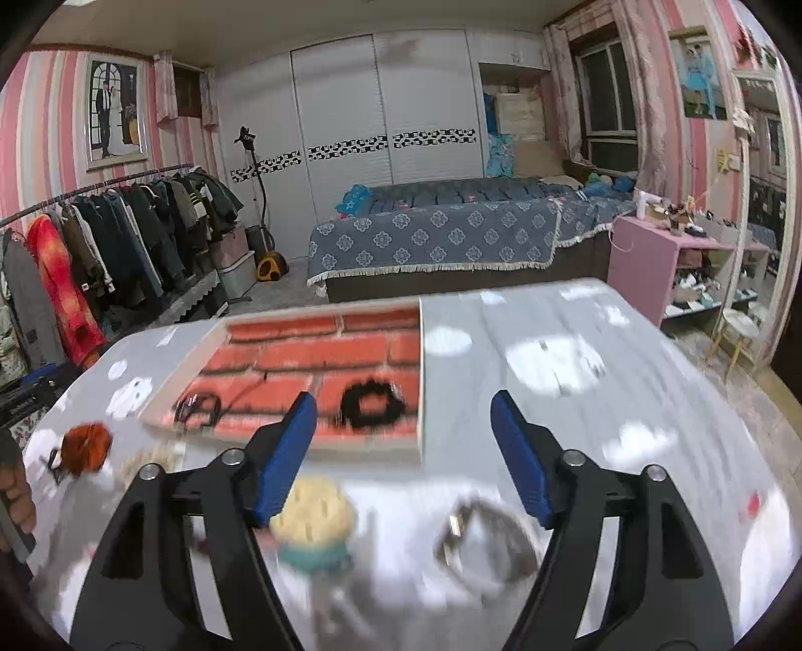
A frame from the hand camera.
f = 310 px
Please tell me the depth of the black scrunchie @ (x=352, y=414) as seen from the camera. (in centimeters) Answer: Looks like 28.6cm.
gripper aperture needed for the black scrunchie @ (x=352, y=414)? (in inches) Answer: 2.4in, roughly.
